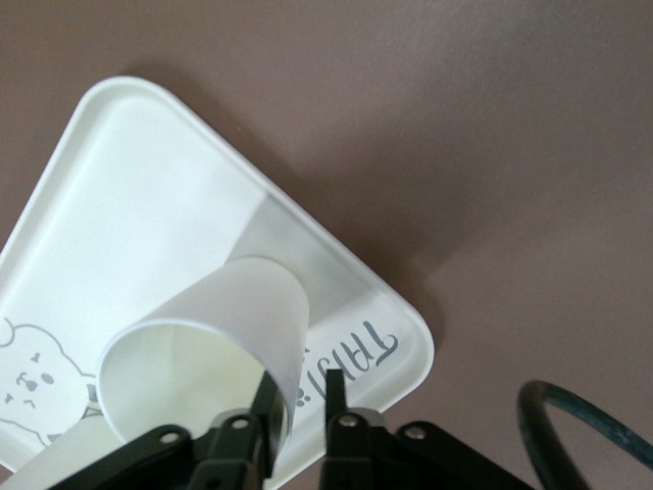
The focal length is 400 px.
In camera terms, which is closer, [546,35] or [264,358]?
[264,358]

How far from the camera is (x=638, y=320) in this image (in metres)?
0.195

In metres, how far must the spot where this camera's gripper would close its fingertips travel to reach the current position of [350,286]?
0.063

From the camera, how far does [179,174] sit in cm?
20.0

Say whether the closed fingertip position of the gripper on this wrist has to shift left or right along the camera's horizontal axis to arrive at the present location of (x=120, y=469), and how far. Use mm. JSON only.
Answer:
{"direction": "left", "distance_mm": 41}

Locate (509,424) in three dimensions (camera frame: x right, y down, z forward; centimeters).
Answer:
(10.5, 10.3, 22.8)

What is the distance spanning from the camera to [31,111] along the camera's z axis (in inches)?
8.11

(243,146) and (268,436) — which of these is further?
(243,146)

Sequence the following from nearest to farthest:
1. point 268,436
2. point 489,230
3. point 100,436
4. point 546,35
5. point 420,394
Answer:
point 268,436
point 546,35
point 489,230
point 420,394
point 100,436

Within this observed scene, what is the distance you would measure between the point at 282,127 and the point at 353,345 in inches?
4.81

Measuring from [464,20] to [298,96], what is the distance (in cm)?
7.7

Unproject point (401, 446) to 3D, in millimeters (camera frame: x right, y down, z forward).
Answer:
(20, 54, 106)

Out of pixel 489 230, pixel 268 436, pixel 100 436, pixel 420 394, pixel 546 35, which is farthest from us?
pixel 100 436

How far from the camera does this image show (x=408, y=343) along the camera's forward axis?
214mm

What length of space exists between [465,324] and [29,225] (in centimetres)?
24.8

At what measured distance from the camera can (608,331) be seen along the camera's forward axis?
19.9 centimetres

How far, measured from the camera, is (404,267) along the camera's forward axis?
0.204 meters

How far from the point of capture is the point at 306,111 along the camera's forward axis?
0.606 ft

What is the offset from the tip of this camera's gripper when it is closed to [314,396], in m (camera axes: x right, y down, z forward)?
(0.002, 0.031, 0.073)

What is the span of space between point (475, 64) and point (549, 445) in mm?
145

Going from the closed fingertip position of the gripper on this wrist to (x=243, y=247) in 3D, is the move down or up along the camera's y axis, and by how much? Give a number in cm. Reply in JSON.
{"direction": "up", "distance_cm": 5.9}

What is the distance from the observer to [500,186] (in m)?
0.183

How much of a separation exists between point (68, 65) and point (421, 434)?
0.743ft

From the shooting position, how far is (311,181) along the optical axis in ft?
0.642

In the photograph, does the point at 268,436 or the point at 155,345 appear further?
the point at 155,345

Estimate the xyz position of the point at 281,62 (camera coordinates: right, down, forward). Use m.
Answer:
(-0.022, -0.084, 0.179)

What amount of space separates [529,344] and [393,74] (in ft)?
0.505
